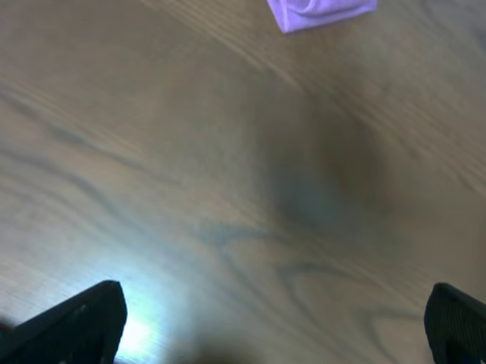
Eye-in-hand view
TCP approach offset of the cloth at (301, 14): 399 mm.
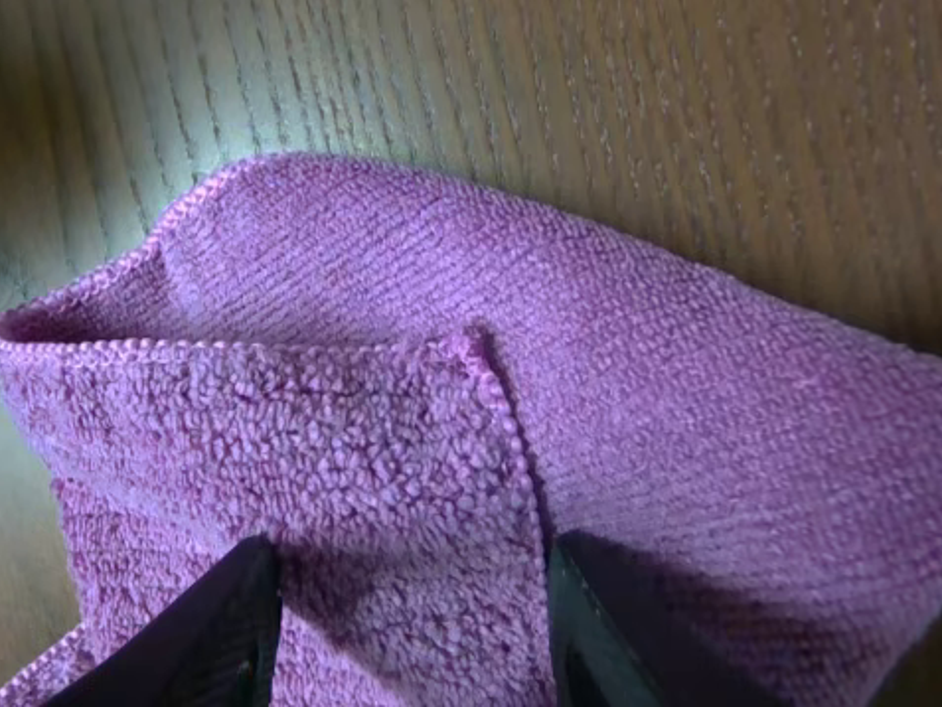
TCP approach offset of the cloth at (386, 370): 14 mm.
